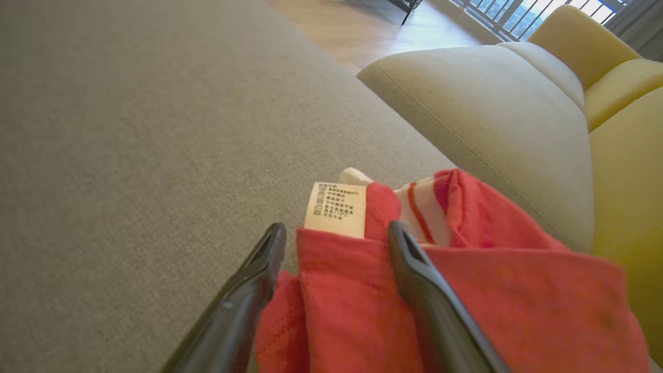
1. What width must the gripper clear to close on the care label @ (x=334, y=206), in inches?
1.0 in
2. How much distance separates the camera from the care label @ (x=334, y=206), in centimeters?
11.3 cm
